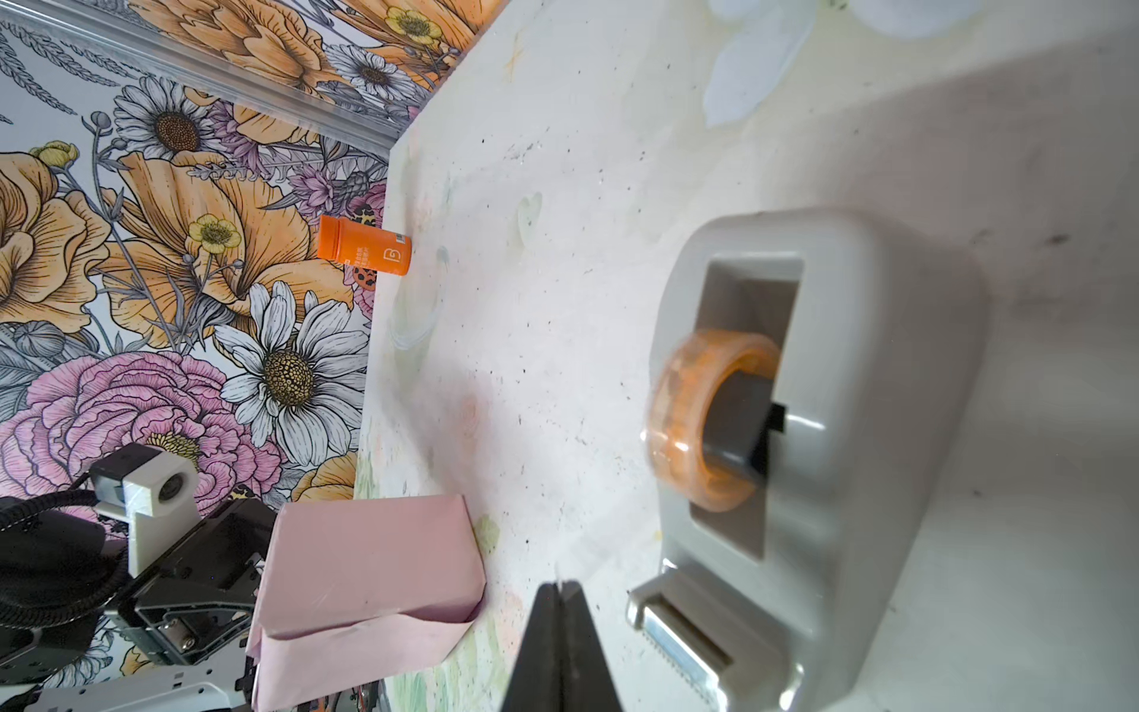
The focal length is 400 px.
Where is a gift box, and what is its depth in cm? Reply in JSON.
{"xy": [374, 582], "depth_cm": 26.2}
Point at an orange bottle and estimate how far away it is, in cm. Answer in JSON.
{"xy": [362, 245], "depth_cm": 51.4}
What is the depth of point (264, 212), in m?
0.707
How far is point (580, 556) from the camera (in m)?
0.208
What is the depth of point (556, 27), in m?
0.265
